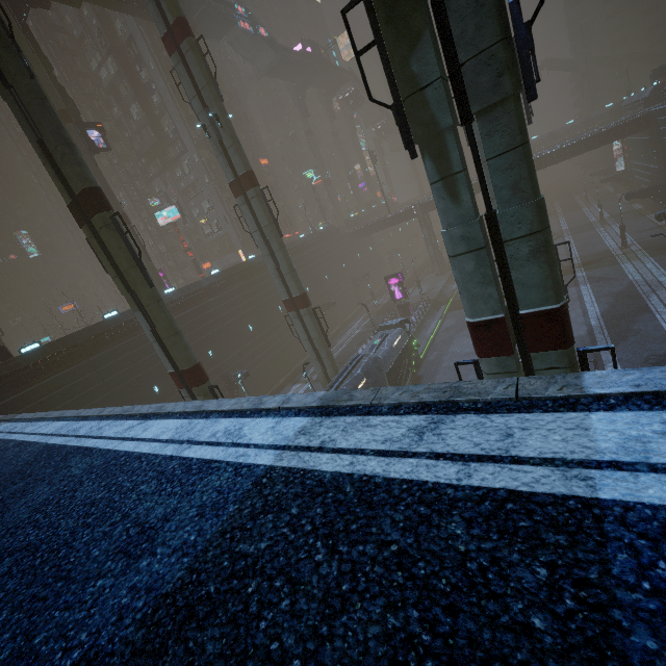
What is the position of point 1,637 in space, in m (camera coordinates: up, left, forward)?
(-2.12, 2.31, 2.32)

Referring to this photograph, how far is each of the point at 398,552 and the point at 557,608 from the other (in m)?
0.71

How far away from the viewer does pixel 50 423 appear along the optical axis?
841 centimetres

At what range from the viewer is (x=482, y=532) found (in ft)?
5.54

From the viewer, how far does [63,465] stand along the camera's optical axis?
5035 mm

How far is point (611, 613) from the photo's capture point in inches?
48.5

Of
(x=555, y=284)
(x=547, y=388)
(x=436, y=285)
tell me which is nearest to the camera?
(x=547, y=388)

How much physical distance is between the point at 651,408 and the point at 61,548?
187 inches

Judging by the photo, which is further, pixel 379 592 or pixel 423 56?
pixel 423 56

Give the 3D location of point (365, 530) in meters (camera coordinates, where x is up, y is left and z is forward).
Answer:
(-1.16, -0.19, 1.96)

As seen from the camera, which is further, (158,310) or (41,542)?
(158,310)

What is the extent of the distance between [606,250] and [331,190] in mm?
45029

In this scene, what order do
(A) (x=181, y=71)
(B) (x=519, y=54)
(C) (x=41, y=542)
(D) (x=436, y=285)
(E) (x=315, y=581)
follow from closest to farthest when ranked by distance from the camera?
(E) (x=315, y=581) < (C) (x=41, y=542) < (B) (x=519, y=54) < (A) (x=181, y=71) < (D) (x=436, y=285)

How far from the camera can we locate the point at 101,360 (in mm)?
25062

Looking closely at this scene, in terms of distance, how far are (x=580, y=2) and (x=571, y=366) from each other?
110 metres

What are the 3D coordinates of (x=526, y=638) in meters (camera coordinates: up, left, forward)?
(-1.16, -0.73, 1.26)

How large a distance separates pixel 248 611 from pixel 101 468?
3649 mm

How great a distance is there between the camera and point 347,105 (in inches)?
2803

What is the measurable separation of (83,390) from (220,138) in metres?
20.2

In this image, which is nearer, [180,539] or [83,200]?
[180,539]

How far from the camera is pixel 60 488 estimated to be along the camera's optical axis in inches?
169

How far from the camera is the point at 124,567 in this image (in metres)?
2.48

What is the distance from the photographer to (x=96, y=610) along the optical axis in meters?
2.21
